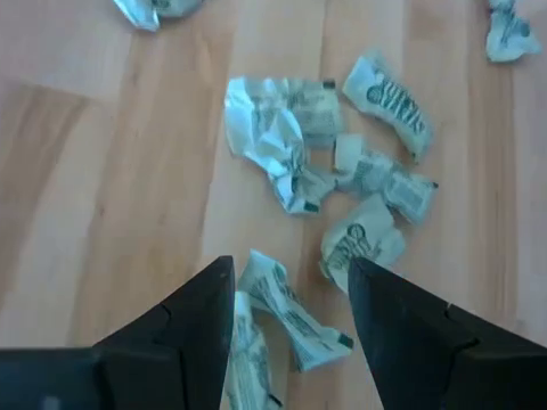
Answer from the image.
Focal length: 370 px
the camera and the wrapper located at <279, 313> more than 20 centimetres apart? no
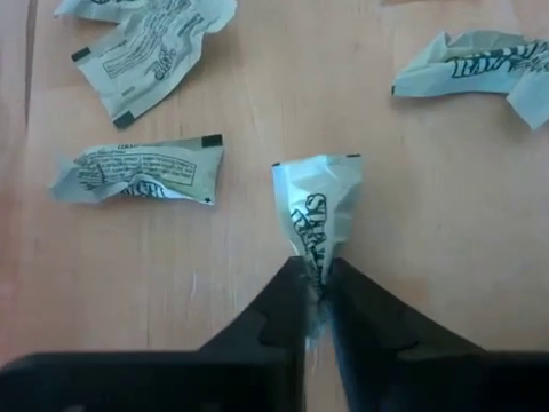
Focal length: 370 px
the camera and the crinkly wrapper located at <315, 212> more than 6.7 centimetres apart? yes
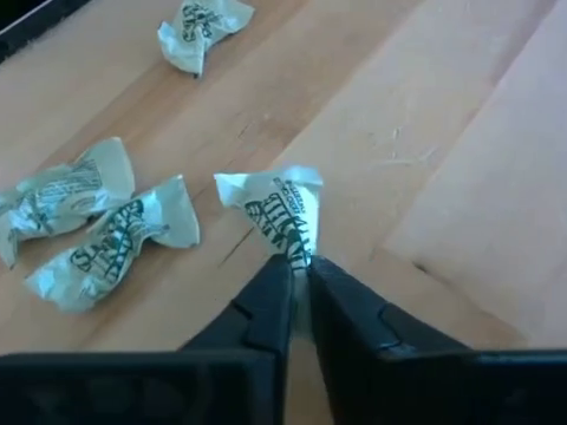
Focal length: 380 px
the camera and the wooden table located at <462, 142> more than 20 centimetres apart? no
